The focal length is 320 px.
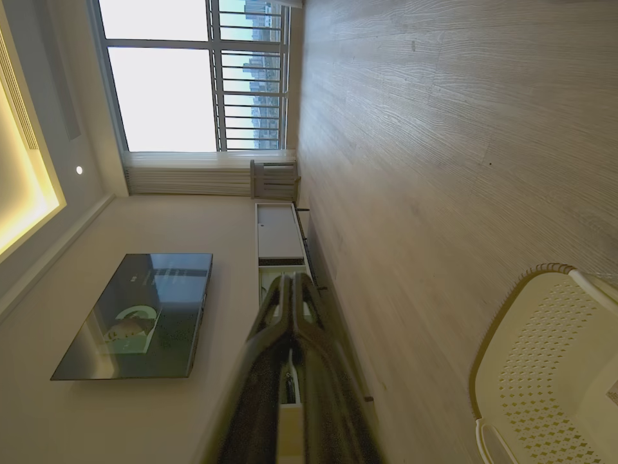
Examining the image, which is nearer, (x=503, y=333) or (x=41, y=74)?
(x=503, y=333)

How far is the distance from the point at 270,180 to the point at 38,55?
2720 millimetres

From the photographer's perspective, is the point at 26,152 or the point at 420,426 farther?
the point at 26,152

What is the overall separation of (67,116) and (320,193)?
10.286ft

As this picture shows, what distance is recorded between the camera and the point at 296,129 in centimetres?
380.3

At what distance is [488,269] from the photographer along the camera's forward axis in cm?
71.5

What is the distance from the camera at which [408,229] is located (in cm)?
108.5

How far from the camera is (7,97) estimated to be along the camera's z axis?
267.4 cm

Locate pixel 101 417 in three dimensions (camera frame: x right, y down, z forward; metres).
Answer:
(-1.056, 0.948, 1.537)

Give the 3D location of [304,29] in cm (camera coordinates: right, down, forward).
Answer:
(-4.2, -197.4, 309.8)

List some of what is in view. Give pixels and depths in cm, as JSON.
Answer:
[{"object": "low cabinet", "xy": [277, 238], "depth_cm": 233.3}, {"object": "wall television", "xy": [136, 316], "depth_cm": 200.8}, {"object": "basket", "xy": [586, 373], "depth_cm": 47.6}]

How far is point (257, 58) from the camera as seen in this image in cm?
376.4

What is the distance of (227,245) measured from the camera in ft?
9.59

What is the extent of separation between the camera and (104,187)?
156.19 inches

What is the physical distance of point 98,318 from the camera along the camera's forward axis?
6.501 ft

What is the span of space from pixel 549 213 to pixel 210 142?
4.23 metres

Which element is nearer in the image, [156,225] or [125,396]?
[125,396]

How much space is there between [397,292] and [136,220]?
3.12 meters
